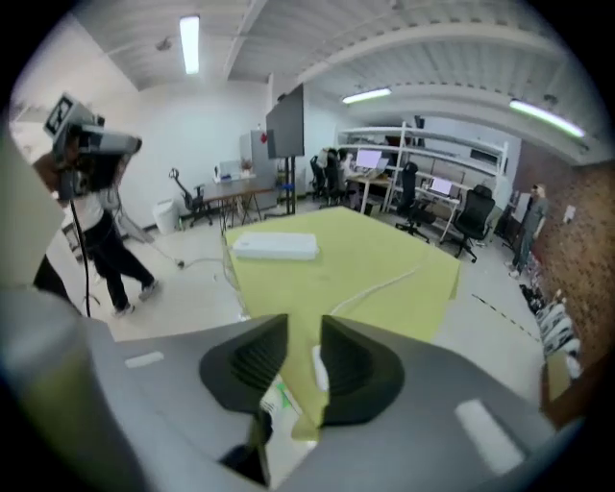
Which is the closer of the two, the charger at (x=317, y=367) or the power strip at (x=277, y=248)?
charger
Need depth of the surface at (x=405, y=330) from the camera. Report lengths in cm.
19.7
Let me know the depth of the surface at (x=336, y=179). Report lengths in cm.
234.0
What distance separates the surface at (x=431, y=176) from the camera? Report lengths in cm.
195.0
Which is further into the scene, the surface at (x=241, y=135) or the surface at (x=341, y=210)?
surface at (x=241, y=135)
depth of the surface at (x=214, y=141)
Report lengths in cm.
214.2
